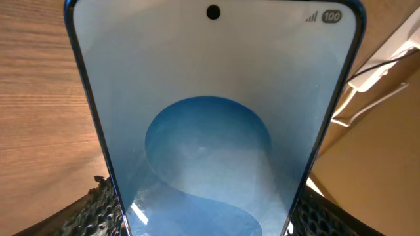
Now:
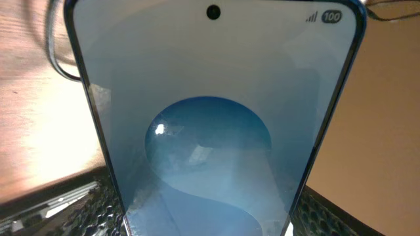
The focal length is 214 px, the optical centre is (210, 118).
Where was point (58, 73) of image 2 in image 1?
hidden
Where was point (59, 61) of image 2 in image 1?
hidden
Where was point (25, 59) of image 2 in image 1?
hidden
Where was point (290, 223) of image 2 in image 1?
moved
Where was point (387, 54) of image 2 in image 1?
out of view
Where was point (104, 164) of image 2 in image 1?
hidden
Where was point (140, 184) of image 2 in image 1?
moved
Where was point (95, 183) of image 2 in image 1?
hidden
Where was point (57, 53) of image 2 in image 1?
hidden
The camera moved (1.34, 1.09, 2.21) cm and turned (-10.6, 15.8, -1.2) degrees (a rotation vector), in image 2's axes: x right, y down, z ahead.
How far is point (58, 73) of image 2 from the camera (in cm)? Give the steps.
Match in image 1: hidden, so can't triangulate
Depth: about 18.0 cm
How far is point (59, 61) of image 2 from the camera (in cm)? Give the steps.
Match in image 1: hidden, so can't triangulate
Depth: about 17.5 cm
